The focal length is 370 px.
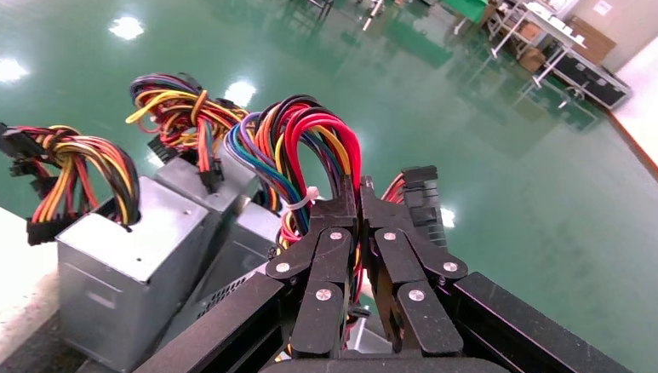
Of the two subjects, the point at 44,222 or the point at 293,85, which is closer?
the point at 44,222

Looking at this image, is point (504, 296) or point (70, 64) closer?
point (504, 296)

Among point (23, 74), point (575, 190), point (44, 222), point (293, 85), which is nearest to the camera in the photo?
point (44, 222)

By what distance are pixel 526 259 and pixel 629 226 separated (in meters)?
1.82

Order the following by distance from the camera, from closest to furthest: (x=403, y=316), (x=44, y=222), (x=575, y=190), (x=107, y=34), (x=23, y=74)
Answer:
(x=403, y=316), (x=44, y=222), (x=23, y=74), (x=107, y=34), (x=575, y=190)

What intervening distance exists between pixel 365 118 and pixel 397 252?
102.38 inches

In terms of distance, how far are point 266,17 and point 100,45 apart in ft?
4.63

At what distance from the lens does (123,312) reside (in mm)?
272

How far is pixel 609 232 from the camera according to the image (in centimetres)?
310.3

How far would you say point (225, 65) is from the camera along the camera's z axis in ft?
7.57

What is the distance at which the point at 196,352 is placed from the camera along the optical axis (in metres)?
0.07

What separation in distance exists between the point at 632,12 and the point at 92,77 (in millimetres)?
6454

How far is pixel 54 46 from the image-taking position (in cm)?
177.1

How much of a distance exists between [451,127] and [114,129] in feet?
8.30

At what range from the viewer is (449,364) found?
6.4 centimetres

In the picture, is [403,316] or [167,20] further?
[167,20]

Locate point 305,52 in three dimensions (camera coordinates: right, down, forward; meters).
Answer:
(-0.187, -1.049, 2.896)

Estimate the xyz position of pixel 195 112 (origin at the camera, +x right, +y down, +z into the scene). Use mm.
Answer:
(-108, -60, 301)

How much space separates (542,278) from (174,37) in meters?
2.71

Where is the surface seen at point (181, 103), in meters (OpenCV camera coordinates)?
(-0.120, -0.068, 0.302)

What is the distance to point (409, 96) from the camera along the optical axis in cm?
321.6

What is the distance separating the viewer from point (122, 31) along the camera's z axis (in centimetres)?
207.0

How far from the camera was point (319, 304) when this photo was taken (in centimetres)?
8.7
